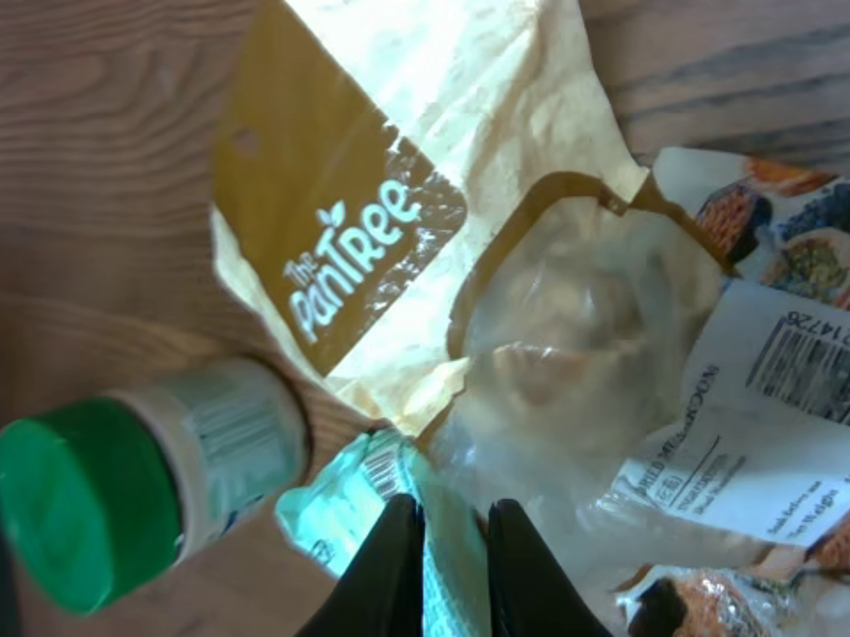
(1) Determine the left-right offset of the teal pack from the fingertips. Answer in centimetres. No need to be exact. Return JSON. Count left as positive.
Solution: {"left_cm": 5}
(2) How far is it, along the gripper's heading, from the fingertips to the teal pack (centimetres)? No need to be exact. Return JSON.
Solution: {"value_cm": 9}
